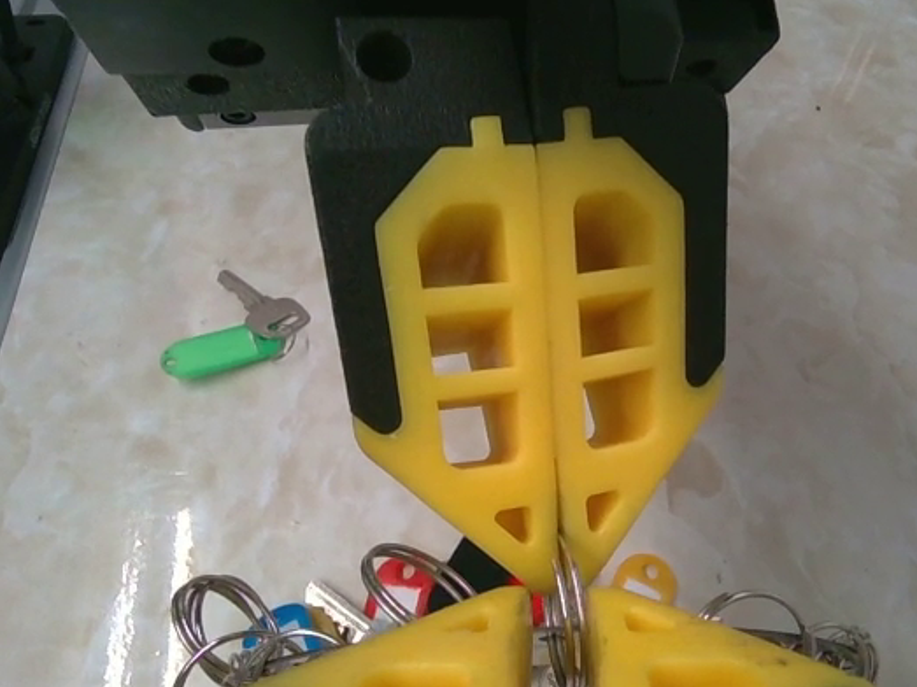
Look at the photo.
Input: Would pushing the red tag @ (397, 586) to the left, as seen from the camera, move it toward the green tag @ (225, 351)? Return JSON.
Output: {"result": "yes"}
Input: Would a hand coming straight in from the right edge of the frame pass the red tag @ (397, 586)'s horizontal position before reaching the green tag @ (225, 351)'s? Return JSON.
Output: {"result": "yes"}
Input: Trimming the image upward from its lower edge, which of the green tag @ (225, 351) or the red tag @ (397, 586) is the first to be trimmed off? Return JSON.
Output: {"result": "the red tag"}
